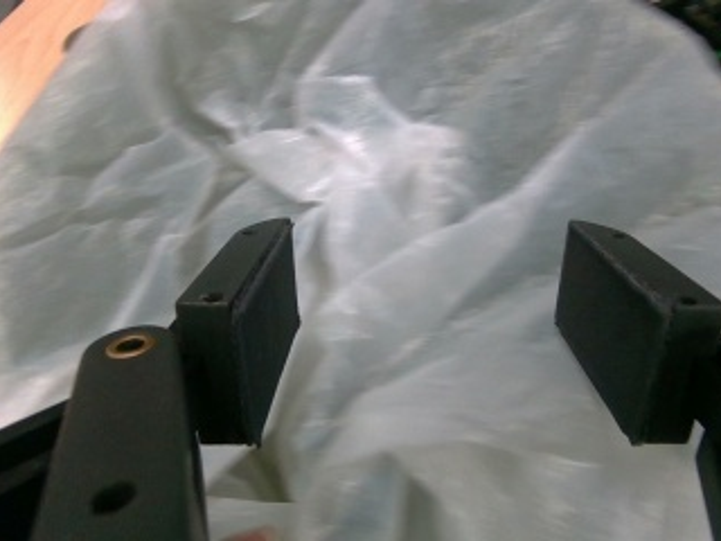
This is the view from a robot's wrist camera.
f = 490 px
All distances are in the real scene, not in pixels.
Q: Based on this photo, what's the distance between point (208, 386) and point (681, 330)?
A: ~7.4 cm
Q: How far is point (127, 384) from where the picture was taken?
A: ~6.7 cm
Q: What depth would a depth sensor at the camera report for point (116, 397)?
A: ~6.5 cm
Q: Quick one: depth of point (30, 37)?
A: ~43.9 cm
